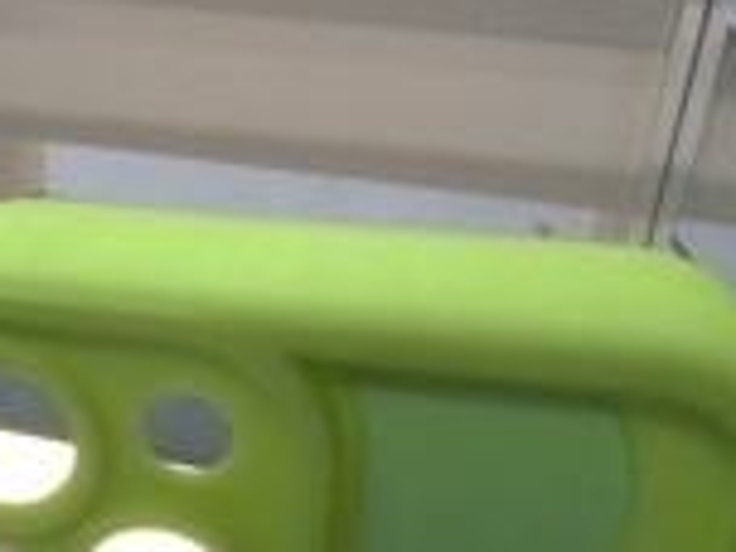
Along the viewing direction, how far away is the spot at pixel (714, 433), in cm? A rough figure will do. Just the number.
8
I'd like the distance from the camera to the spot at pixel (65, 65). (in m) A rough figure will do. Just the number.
1.58
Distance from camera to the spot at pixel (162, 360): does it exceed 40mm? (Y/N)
Y.
